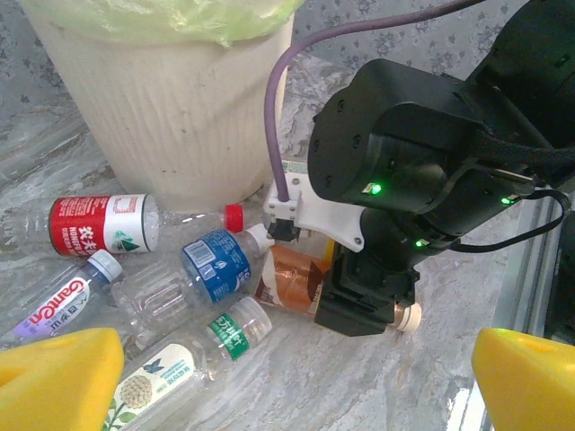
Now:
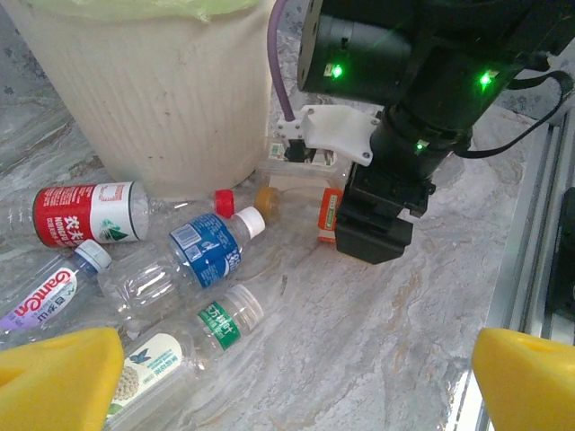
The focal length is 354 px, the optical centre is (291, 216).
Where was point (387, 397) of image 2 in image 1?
[389, 413]
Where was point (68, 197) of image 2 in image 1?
[83, 207]
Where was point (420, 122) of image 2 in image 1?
moved
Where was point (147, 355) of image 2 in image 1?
[160, 364]
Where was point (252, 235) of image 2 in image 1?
[261, 251]
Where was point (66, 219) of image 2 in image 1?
[81, 229]
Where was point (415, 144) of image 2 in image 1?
moved
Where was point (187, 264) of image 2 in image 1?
[199, 279]
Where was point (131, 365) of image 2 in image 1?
[145, 375]
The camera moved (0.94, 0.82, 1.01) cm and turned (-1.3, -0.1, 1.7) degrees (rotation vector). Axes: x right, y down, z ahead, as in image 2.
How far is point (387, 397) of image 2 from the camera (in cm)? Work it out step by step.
In image 1: (389, 413)
Lens distortion: small
With the camera's turn undone = (389, 413) rotated by (1.3, 0.1, -1.7) degrees = (394, 400)
Shift in x = 394 − 387 = 7 px, too small to triangulate
Estimated depth ≈ 30.9 cm
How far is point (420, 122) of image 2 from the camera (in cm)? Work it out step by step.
In image 1: it moved, so can't triangulate
Estimated depth ≈ 22.5 cm
